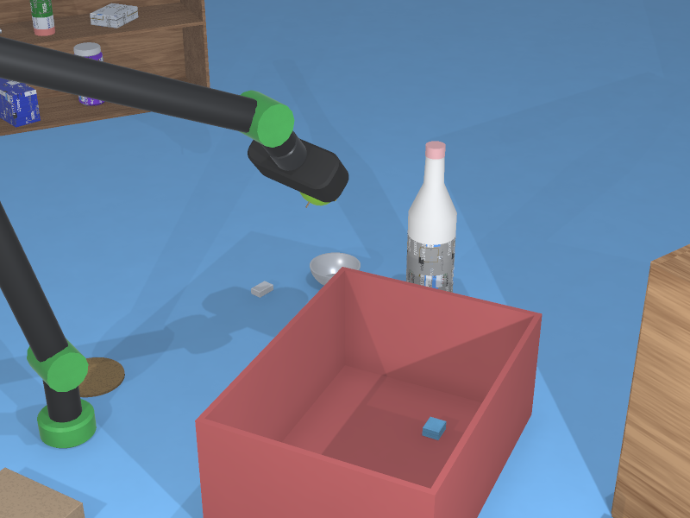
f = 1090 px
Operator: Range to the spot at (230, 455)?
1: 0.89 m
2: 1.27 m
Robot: 2
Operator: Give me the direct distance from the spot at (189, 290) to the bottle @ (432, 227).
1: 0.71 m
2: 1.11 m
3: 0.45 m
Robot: 3
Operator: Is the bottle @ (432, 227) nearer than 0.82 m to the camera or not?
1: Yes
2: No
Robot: 2
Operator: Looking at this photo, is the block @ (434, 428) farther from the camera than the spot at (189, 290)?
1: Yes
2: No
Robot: 2
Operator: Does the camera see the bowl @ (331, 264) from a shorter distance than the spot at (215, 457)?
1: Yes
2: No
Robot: 2
